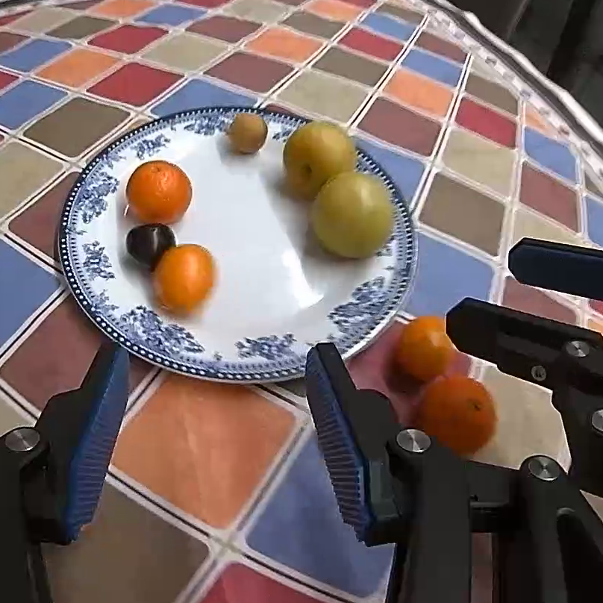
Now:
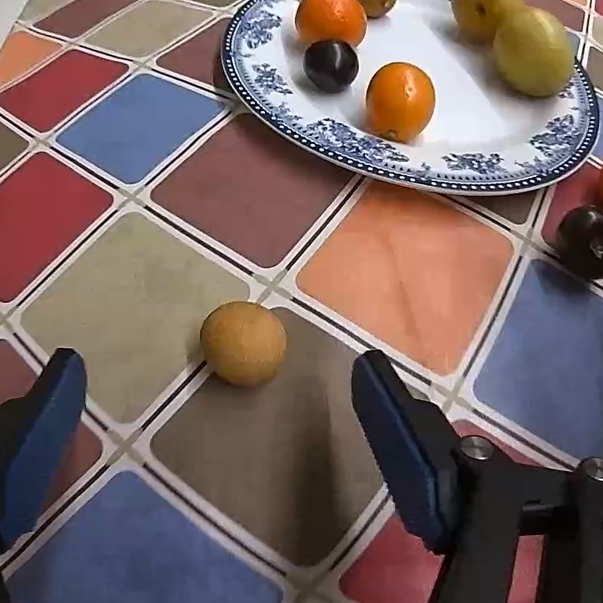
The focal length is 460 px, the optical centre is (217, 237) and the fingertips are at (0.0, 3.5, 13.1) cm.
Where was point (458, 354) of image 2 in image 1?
[234, 514]
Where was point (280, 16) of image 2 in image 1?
[118, 179]
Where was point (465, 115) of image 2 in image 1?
[270, 289]
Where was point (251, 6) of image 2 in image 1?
[93, 167]
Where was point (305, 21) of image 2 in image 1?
[133, 195]
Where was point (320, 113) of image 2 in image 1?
[135, 300]
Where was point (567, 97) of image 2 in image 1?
[384, 254]
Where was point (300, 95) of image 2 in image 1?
[121, 278]
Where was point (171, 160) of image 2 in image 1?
[15, 339]
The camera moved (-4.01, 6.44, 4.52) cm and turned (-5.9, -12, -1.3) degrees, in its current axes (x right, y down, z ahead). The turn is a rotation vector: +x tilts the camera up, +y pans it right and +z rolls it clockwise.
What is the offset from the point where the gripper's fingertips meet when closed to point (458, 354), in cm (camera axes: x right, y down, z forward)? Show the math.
Match in image 1: (234, 514)
Lens distortion: too large to triangulate
Depth by eye ~ 13.9 cm
Right of the camera ~ 8.3 cm
Down from the camera ~ 4.0 cm
Offset = (right, down, depth) - fingertips = (8.3, 4.0, 13.9) - (0.0, 3.5, 13.1) = (8.3, 0.5, 0.8) cm
Would the fingertips close on that exact spot? no
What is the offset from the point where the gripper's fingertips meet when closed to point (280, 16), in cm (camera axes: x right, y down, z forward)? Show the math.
Match in image 1: (118, 179)
Lens distortion: too large to triangulate
Depth by eye ~ 25.7 cm
Right of the camera ~ 3.9 cm
Down from the camera ~ -13.6 cm
Offset = (right, down, depth) - fingertips = (3.9, -13.6, 25.7) - (0.0, 3.5, 13.1) = (3.9, -17.1, 12.6) cm
Would the fingertips close on that exact spot? no
